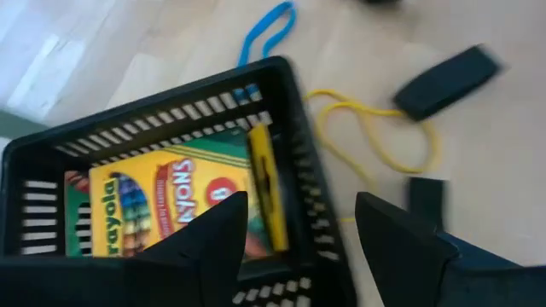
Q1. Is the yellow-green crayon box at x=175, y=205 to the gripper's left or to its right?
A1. left

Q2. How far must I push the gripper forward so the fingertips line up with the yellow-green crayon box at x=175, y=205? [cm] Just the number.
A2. 3.5

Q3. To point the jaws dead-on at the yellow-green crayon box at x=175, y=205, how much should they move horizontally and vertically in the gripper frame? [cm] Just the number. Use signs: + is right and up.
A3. (-6.5, -2.1)

